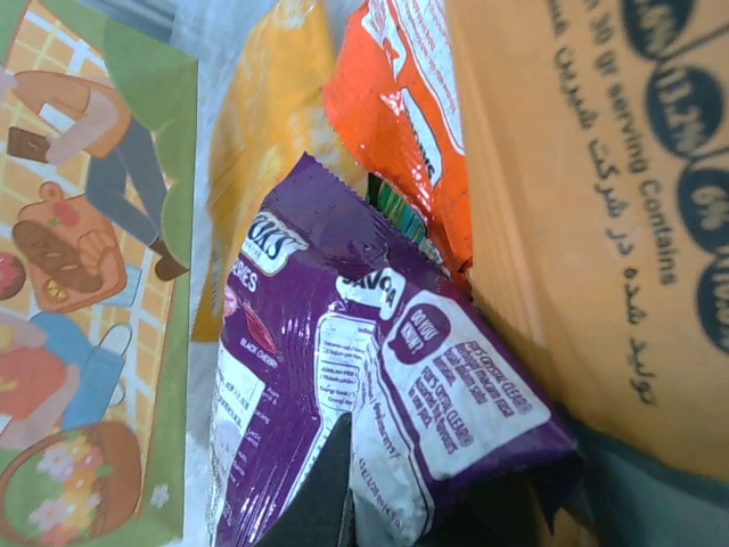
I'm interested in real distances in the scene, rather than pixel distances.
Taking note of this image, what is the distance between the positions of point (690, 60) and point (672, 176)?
0.41 inches

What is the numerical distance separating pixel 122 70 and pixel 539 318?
0.644 ft

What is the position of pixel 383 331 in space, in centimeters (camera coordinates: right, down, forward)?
(0.3, 1.0, 7.8)

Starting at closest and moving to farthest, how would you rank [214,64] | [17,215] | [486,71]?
[486,71]
[17,215]
[214,64]

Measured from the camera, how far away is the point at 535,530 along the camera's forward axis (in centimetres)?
6.1

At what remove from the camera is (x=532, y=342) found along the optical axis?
0.062 metres

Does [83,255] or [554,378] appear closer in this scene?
[554,378]

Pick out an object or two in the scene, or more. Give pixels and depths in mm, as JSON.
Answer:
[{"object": "purple packet", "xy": [376, 376], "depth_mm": 75}, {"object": "picnic drawing", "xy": [91, 285], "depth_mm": 172}, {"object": "yellow packet", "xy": [273, 137], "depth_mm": 183}, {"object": "large yellow-orange packet", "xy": [604, 228], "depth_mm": 50}, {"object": "orange packet", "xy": [399, 114], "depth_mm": 97}]

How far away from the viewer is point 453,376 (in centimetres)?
6.3

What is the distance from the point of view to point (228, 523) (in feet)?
0.381

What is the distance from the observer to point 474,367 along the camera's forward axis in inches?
2.45

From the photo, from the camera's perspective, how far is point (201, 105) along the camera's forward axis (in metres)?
0.375

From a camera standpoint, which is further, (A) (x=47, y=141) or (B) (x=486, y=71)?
(A) (x=47, y=141)

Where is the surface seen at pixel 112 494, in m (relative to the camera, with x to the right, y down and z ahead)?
(-0.101, 0.086, 0.173)

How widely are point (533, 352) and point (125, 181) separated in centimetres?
17.9

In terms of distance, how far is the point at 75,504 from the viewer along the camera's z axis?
16.4 cm

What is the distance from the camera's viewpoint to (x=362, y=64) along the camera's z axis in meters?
0.106
